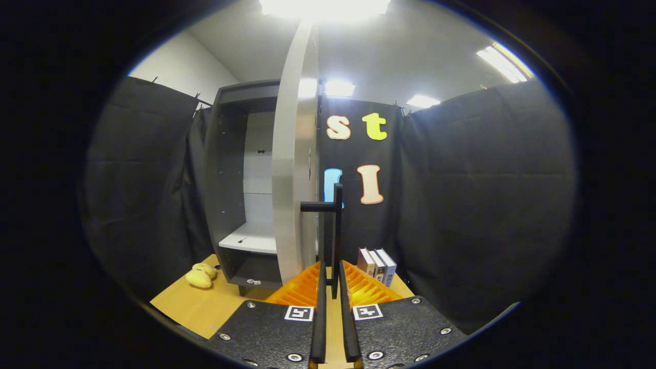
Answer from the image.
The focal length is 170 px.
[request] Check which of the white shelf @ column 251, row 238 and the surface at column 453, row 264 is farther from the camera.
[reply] surface at column 453, row 264
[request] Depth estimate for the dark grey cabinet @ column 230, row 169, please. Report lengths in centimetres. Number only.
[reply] 58.6
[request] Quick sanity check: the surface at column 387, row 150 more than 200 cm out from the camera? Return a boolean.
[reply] False
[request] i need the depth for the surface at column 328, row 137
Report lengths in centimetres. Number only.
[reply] 115.8
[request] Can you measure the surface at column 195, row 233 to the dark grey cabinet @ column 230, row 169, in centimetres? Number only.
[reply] 77.7
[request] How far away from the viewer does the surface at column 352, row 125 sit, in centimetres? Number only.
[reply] 118.1
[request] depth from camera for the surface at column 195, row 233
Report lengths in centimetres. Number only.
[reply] 86.6
